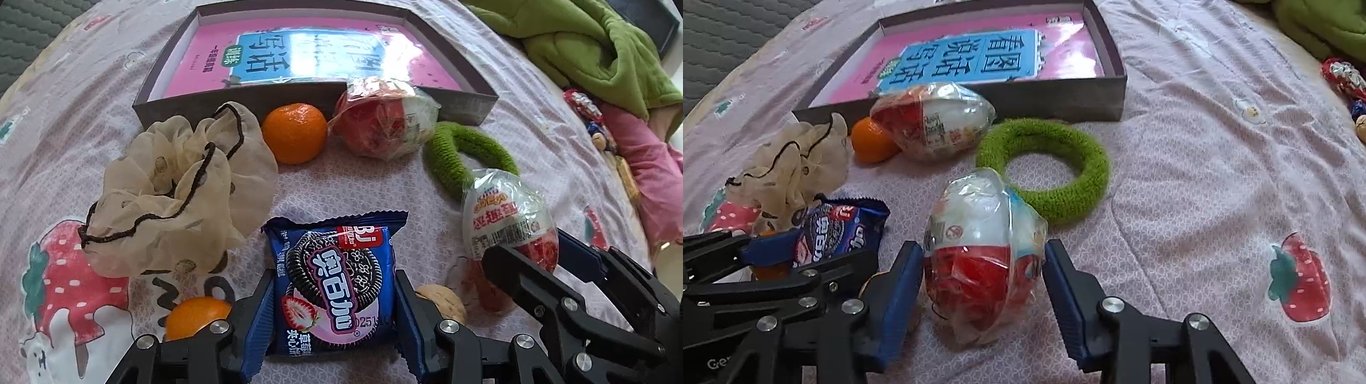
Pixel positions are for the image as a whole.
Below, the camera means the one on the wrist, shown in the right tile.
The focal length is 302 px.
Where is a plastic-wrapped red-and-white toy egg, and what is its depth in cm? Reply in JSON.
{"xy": [983, 258], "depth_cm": 9.9}
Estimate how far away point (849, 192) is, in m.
0.196
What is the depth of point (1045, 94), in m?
0.203
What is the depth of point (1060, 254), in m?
0.100
